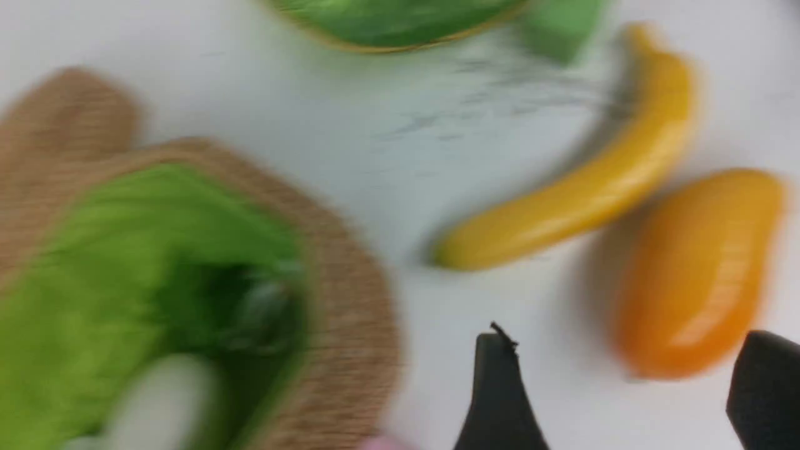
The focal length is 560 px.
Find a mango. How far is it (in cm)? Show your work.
Location: (693, 275)
Edges: (671, 379), (720, 172)
Span in pixels = √((720 - 671)² + (379 - 172)²) = 213 px
Real span ≈ 10.8 cm
Depth = focal length · real span / span in pixels = 560 · 10.8 / 213 = 28.4 cm
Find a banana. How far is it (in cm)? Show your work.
Location: (581, 181)
Edges: (501, 264), (686, 60)
Span in pixels = √((686 - 501)² + (264 - 60)²) = 275 px
Real span ≈ 15.9 cm
Depth = focal length · real span / span in pixels = 560 · 15.9 / 275 = 32.4 cm
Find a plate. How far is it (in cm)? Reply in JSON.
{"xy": [387, 24], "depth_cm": 35.7}
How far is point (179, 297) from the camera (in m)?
0.296
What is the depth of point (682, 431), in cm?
29.6
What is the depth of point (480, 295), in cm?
33.3
